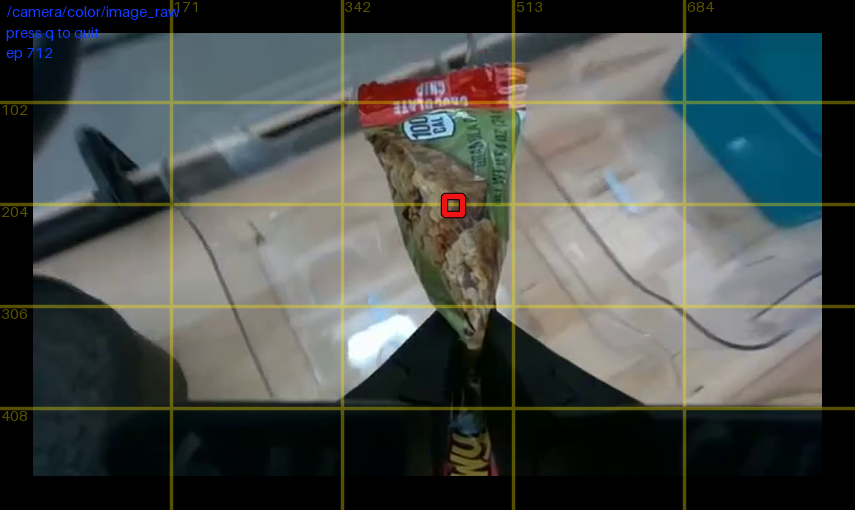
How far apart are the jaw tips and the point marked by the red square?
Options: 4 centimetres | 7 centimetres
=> 4 centimetres
